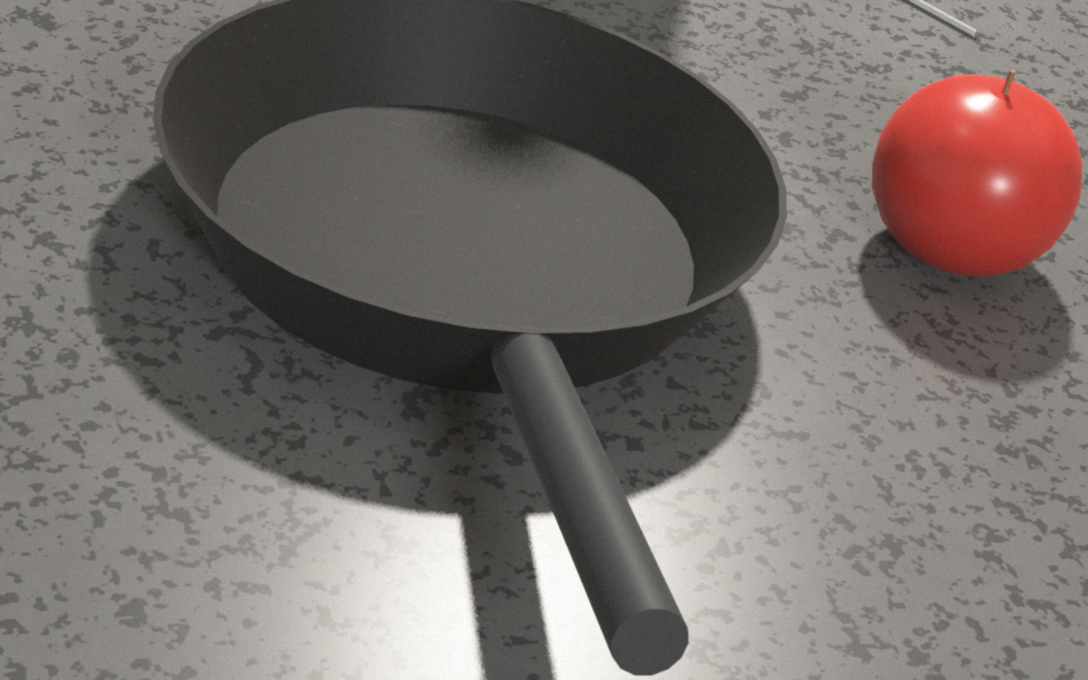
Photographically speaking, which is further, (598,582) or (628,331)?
(628,331)

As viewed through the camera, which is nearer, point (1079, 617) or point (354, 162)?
point (1079, 617)

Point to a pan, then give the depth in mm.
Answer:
(480,223), 855 mm

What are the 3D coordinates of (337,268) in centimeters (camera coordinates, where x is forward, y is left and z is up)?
(81.2, 7.7, 2.7)

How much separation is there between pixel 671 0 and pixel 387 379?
350 millimetres

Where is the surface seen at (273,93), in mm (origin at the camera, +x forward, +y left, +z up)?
(881, 109, 99)

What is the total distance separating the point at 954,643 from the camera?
0.712 meters

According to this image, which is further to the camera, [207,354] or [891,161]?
[891,161]

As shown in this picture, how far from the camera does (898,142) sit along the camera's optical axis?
86.5 cm

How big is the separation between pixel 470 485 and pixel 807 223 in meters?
0.241

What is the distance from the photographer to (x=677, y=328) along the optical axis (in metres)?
0.775

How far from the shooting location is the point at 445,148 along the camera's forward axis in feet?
2.936

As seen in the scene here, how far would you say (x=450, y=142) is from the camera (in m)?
0.899

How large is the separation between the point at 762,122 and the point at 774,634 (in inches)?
12.98

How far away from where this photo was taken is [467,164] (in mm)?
888

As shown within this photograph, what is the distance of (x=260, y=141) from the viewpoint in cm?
87.3

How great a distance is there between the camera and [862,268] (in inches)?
34.91

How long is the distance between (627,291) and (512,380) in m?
0.135
